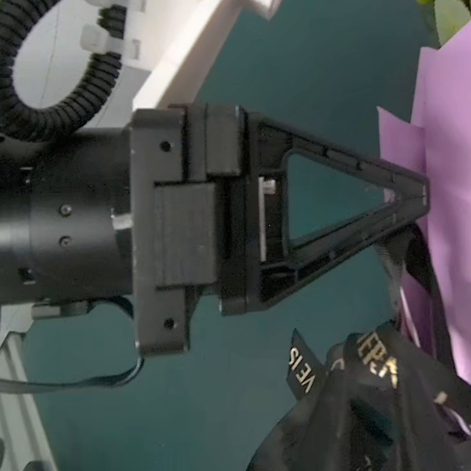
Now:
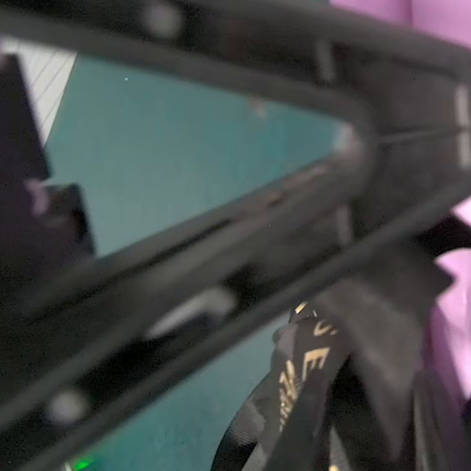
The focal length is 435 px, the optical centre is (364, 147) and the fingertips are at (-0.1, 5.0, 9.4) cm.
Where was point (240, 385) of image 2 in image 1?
[258, 431]
